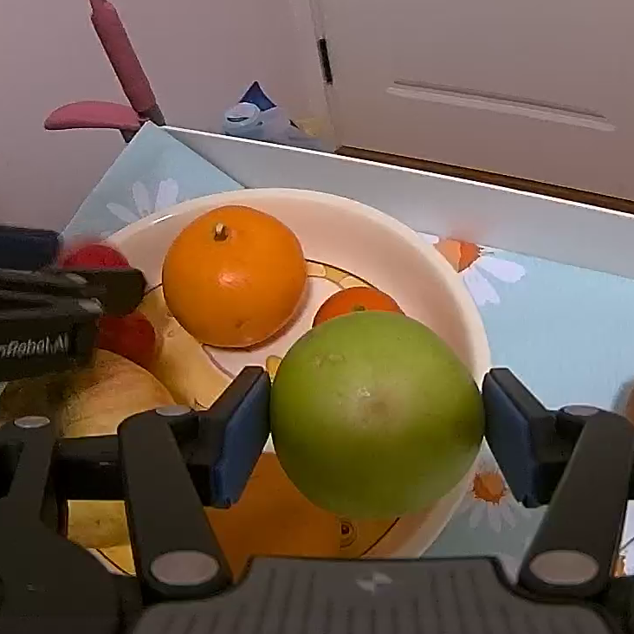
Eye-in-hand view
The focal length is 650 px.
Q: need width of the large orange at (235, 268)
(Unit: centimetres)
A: Approximately 5.9 centimetres.
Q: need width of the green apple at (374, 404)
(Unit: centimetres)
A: Approximately 4.3 centimetres.
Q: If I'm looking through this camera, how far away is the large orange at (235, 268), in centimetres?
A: Depth: 24.8 centimetres.
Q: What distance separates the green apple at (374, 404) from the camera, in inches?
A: The green apple at (374, 404) sits about 4.7 inches away.
